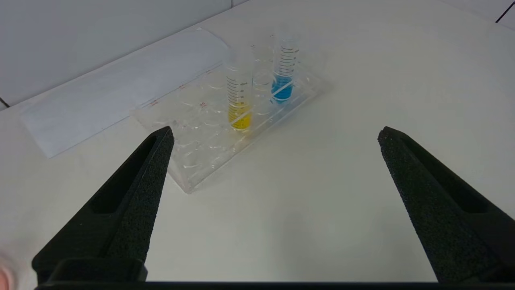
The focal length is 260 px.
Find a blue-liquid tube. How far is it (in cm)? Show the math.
Position in the image: (287, 40)
Opposite edges: (273, 65), (295, 67)
Span in pixels = sqrt((295 - 273)^2 + (67 - 65)^2) = 22 px
Physical span: about 2.5 cm
Depth = focal length * physical span / span in pixels = 260 * 2.5 / 22 = 29.5 cm
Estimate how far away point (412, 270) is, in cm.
27.1
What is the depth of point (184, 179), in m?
0.306
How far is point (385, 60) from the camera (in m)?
0.462
